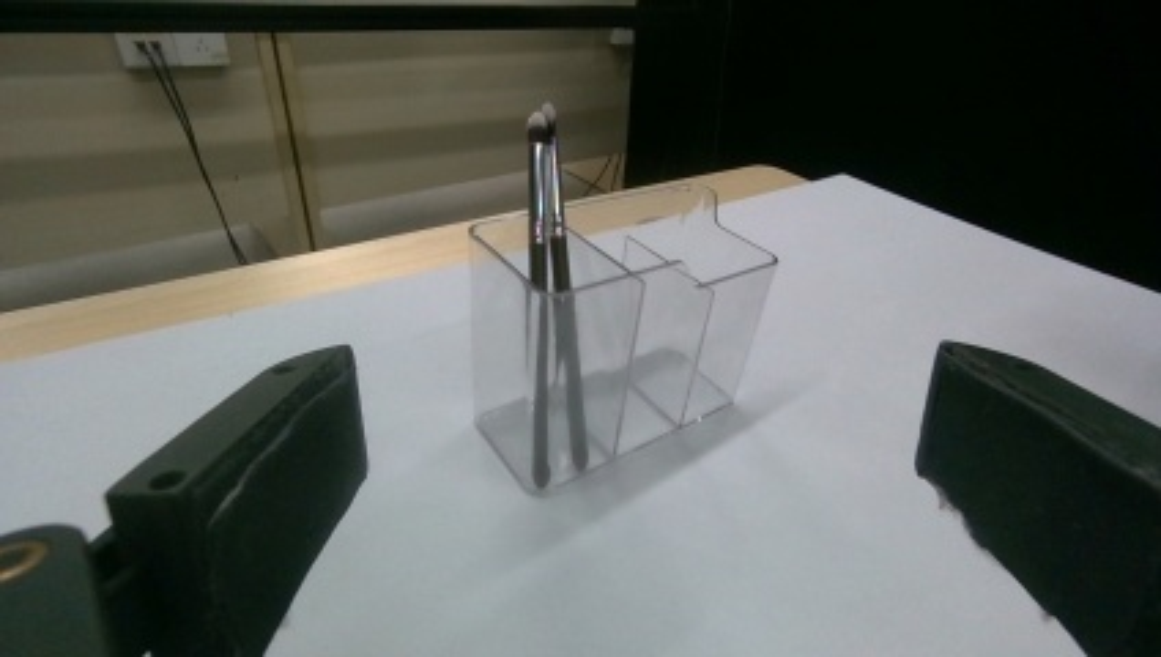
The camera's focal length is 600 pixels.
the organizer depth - 23 centimetres
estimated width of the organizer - 13 centimetres
